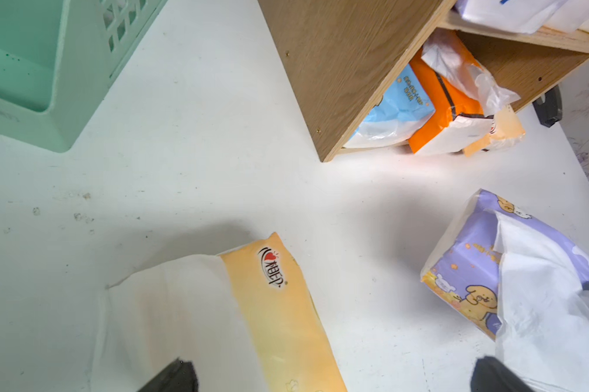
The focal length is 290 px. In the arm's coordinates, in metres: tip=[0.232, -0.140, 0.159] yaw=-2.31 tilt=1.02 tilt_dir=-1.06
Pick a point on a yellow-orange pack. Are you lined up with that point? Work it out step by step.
Yellow-orange pack: pixel (285, 324)
Spot straight below the gripper: (263, 370)
Error right in the image ≈ 0.012 m
Error up in the image ≈ 0.025 m
Image right, in the arm's axes = (cos(yaw), sin(yaw)) = (cos(-2.31), sin(-2.31)) = (-0.674, -0.739)
Image up, in the arm's axes = (-sin(yaw), cos(yaw)) = (0.739, -0.674)
Move = error right × image right + error up × image up = 0.012 × (-0.674, -0.739) + 0.025 × (0.739, -0.674) = (0.010, -0.026) m
New position = tip + move = (0.232, -0.140) + (0.010, -0.026) = (0.242, -0.166) m
Distance to move = √(0.010² + (-0.026)²) = 0.028 m
Lined up (within 0.02 m)? 0.028 ≥ 0.02, so no
